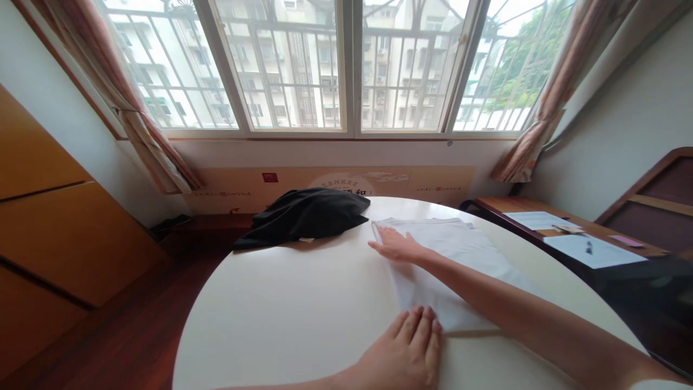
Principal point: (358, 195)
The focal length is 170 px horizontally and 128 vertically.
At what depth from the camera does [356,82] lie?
42.98 inches

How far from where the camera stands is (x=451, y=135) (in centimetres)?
132.9

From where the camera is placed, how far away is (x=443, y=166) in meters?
1.501

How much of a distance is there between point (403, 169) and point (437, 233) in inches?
43.13

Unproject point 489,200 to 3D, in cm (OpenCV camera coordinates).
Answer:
(101.7, 5.3, 134.7)

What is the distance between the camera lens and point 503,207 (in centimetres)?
121.5

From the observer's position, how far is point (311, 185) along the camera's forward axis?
4.660ft

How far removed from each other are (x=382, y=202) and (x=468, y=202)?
103.2 cm

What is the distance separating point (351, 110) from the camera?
117.5 centimetres

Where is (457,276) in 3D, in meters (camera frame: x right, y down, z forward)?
(0.153, 0.166, 0.268)

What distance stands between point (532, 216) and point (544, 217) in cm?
5.8

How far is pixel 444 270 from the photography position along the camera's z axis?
28.3 cm

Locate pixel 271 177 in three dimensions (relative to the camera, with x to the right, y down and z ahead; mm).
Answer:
(-682, -193, 1352)

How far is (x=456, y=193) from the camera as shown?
1668mm

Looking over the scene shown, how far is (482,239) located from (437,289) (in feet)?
0.827

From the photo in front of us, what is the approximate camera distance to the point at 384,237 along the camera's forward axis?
423 millimetres

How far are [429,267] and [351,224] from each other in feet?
0.903

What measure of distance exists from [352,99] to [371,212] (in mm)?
1056
